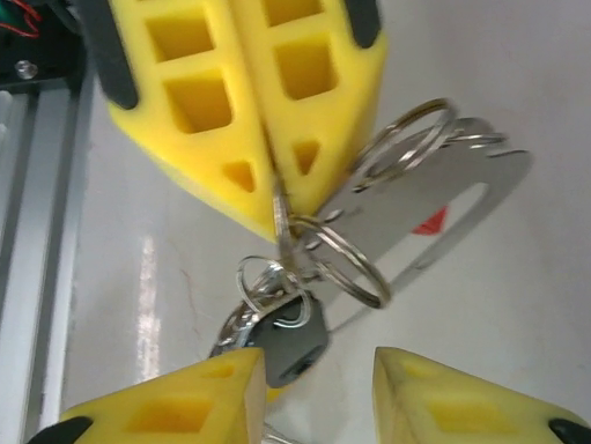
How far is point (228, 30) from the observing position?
77 millimetres

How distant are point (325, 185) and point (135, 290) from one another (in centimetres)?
20.9

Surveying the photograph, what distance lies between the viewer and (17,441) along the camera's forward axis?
0.774 ft

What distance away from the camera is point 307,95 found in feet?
0.290

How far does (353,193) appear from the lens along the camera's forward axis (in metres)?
0.087

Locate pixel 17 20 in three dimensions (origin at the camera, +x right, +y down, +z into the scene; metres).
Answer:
(-0.206, -0.150, 0.337)

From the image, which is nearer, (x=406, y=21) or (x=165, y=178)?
(x=165, y=178)

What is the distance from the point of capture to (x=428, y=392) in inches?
2.80

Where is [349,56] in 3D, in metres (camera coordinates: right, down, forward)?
(0.010, -0.029, 0.078)

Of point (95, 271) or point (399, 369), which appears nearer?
point (399, 369)

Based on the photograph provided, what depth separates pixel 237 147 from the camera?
3.12 inches

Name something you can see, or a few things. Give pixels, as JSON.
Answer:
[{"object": "plate", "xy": [455, 194]}]

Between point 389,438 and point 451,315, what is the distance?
0.181m

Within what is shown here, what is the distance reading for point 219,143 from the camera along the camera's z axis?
3.12 inches

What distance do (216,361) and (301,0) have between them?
0.068 metres

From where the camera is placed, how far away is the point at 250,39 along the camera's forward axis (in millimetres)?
78

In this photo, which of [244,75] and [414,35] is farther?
[414,35]

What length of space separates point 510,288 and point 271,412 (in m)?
0.145
